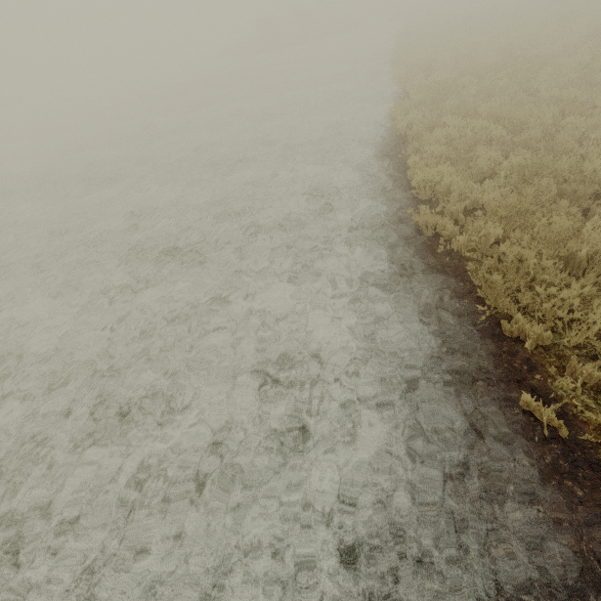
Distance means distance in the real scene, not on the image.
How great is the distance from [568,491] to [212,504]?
3350 millimetres

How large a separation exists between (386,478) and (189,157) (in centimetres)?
1229

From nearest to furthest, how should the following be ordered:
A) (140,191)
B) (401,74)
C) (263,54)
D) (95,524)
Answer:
(95,524), (140,191), (401,74), (263,54)

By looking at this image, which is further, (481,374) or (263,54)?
(263,54)

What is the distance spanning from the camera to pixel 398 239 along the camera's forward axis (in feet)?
18.8

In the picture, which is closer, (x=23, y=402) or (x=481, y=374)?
(x=481, y=374)

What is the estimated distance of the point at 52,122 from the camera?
25.5 m

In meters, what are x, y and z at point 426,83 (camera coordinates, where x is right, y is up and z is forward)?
(4.63, 7.94, 11.40)

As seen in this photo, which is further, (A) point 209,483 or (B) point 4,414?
(B) point 4,414

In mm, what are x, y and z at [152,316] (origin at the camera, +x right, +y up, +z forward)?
(-2638, -280, 5650)

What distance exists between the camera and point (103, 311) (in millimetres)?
6039

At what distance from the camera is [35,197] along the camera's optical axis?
11648mm

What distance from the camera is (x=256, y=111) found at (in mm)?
15312

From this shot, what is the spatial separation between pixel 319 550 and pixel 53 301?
690 centimetres

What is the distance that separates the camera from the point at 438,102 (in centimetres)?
939

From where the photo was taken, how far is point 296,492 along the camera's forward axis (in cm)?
324

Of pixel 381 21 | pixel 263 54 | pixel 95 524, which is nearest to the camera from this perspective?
pixel 95 524

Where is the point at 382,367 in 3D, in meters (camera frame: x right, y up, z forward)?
(1.06, -0.86, 3.99)

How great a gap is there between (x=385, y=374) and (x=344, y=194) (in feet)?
16.2

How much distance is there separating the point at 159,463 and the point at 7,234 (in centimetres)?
1019

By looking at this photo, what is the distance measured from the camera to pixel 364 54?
2193cm
